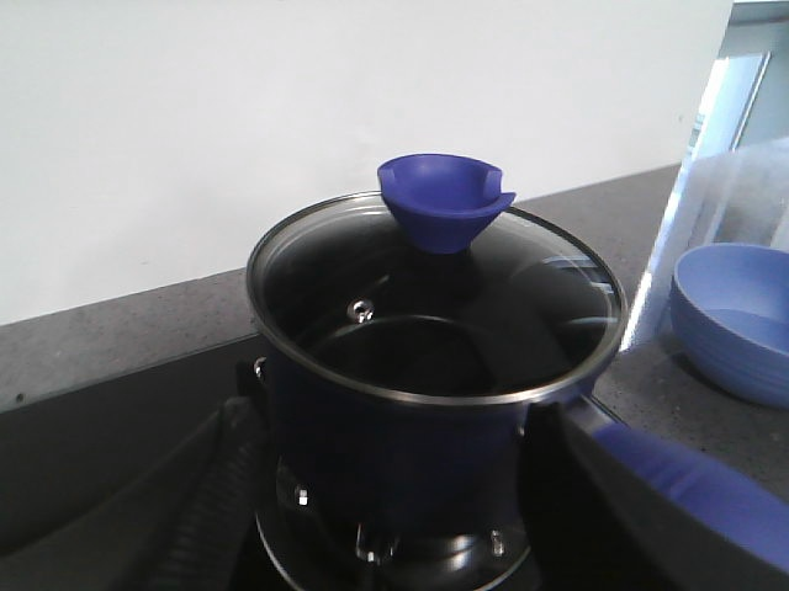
[request] Lateral offset direction of the bowl at pixel x=730, y=288 relative to the TCP: left or right?
A. right
B. left
[reply] A.
[request] Along the line the hand is pointing, how far ahead of the fingertips does the bowl at pixel x=730, y=288 lie?
A. 505 mm
B. 344 mm
[reply] B.
